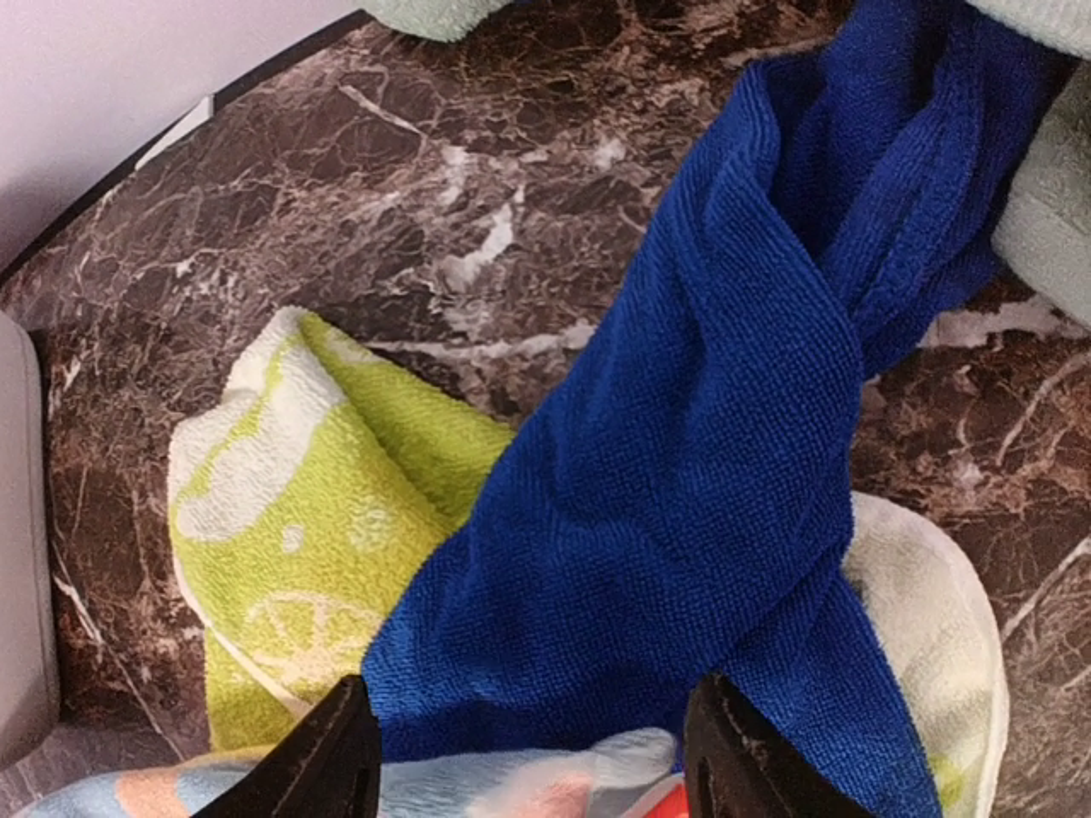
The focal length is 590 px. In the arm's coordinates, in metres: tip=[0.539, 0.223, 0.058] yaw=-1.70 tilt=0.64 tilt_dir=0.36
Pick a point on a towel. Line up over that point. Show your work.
Towel: at (653, 541)
Where the gripper would land: (534, 703)
Offset right in the image ≈ 0.019 m
Offset up in the image ≈ 0.030 m
Image right, in the arm's axes = (cos(yaw), sin(yaw)) = (cos(-1.70), sin(-1.70)) = (-0.129, -0.992)
Image up, in the arm's axes = (-sin(yaw), cos(yaw)) = (0.992, -0.129)
Move = offset right * image right + offset up * image up = 0.019 * (-0.129, -0.992) + 0.030 * (0.992, -0.129) = (0.027, -0.023) m
Target = tip + move = (0.539, 0.223) + (0.027, -0.023) = (0.566, 0.200) m
Distance to move = sqrt(0.027^2 + (-0.023)^2) = 0.035 m
Lined up before moving (within 0.02 m)? 0.035 >= 0.02, so no
